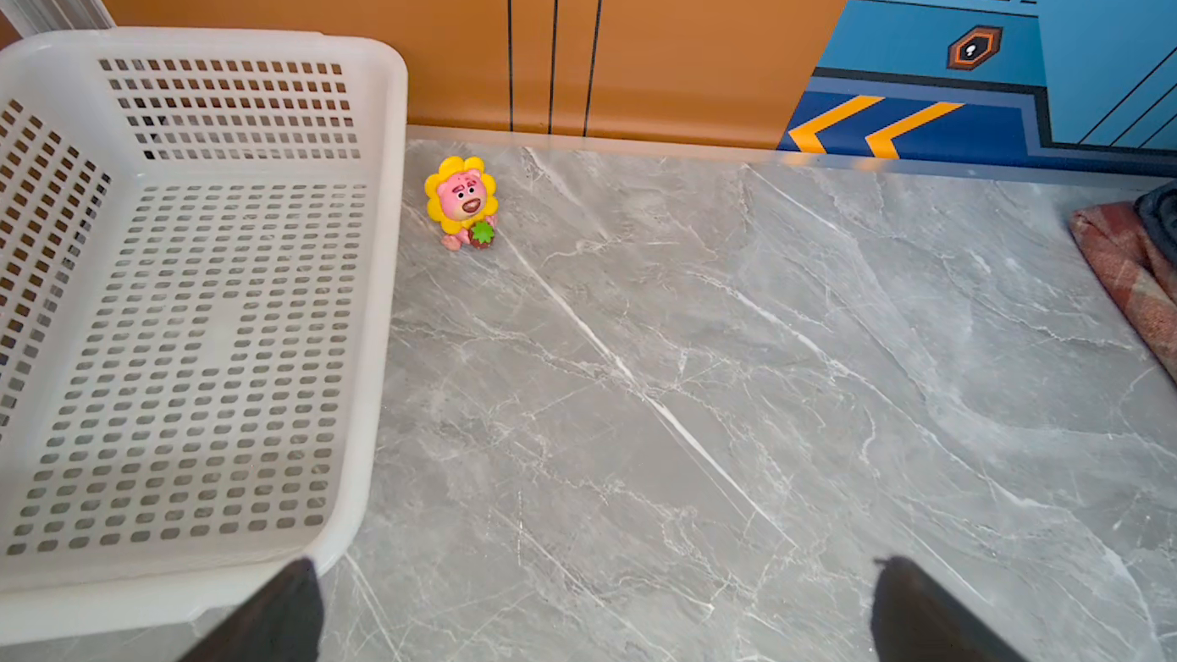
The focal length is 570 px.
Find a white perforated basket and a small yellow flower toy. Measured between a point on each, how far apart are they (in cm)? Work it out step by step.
White perforated basket: pixel (99, 328), depth ≈ 40.0 cm
Small yellow flower toy: pixel (461, 190), depth ≈ 43.0 cm
Difference across the image ≈ 26.4 cm
Depth difference = 43.0 − 40.0 = 3.0 cm
Distance = √(difference across the image² + depth difference²) = √(26.4² + 3.0²) = 26.6 cm
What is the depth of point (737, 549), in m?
0.369
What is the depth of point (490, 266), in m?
0.460
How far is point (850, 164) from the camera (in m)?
0.597
